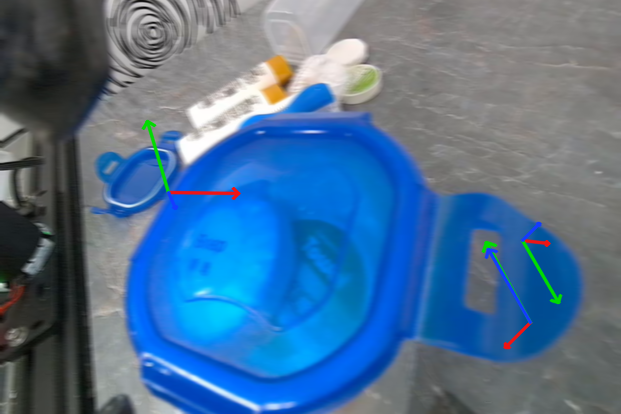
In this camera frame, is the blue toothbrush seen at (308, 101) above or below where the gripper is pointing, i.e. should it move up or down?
up

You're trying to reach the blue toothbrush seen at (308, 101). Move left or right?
right

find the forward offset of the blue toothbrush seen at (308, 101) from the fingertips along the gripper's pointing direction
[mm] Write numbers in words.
two hundred sixty-four millimetres

